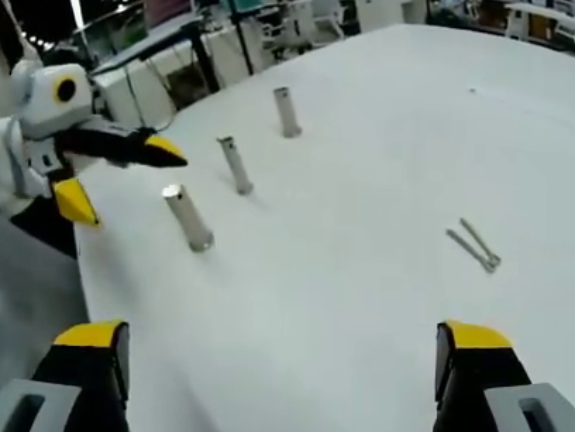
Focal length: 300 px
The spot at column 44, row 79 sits 180 mm from the camera.
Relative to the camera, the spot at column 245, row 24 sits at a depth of 2020 mm.
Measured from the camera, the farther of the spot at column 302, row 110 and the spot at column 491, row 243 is the spot at column 302, row 110.
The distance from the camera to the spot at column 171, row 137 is 489 mm.
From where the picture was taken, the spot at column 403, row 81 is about 459 mm away.
